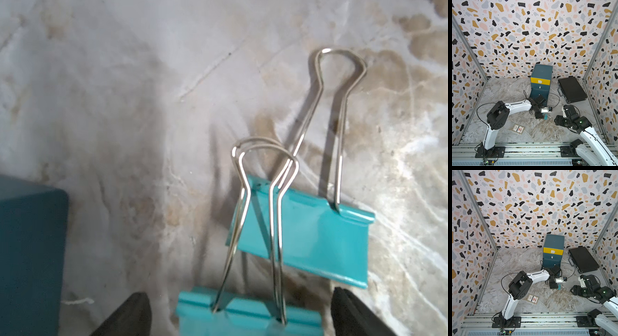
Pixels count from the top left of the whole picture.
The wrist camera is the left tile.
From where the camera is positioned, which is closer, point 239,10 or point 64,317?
point 239,10

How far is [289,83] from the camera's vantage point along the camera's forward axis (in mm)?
95

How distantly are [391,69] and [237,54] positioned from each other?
6.1cm

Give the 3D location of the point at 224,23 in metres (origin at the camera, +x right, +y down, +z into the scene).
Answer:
(0.000, -0.056, 0.098)

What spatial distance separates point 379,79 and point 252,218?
0.071m

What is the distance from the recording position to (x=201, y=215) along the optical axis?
10.5 cm

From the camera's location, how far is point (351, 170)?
0.093 metres

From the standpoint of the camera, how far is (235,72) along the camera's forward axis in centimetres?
9.8

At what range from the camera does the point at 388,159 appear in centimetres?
9.0

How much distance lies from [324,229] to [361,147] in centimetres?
3.5

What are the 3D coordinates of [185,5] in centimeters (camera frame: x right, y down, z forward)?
(-1.6, -6.3, 10.0)

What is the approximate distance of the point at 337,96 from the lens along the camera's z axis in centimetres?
9.2

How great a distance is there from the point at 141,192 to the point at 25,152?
0.190 ft

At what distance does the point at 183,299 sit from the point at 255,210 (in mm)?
43

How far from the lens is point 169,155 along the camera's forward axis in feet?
0.345

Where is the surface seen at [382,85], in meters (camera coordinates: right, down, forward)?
(0.063, -0.030, 0.089)

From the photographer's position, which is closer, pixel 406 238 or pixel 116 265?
pixel 406 238

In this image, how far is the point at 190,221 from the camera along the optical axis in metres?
0.106

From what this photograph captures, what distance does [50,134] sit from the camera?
0.114 m

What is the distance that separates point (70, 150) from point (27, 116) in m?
0.025

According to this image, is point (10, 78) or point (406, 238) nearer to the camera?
point (406, 238)
